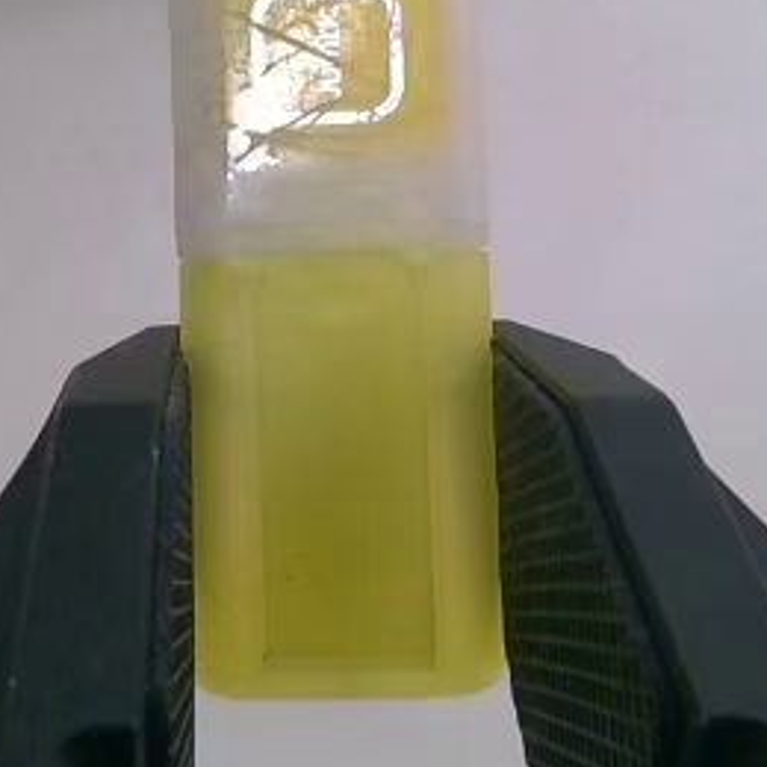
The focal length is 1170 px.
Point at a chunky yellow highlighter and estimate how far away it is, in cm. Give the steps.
Position in the image: (328, 131)
Edges: (176, 132), (477, 118)
Size in the image = √((477 - 176)² + (132 - 118)²) = 301 px
Actual size ≈ 2.4 cm
Depth = focal length × actual size / size in the image = 1170 × 2.4 / 301 = 9.3 cm
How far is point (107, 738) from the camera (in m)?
0.060
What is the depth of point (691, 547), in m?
0.066
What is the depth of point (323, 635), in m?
0.087
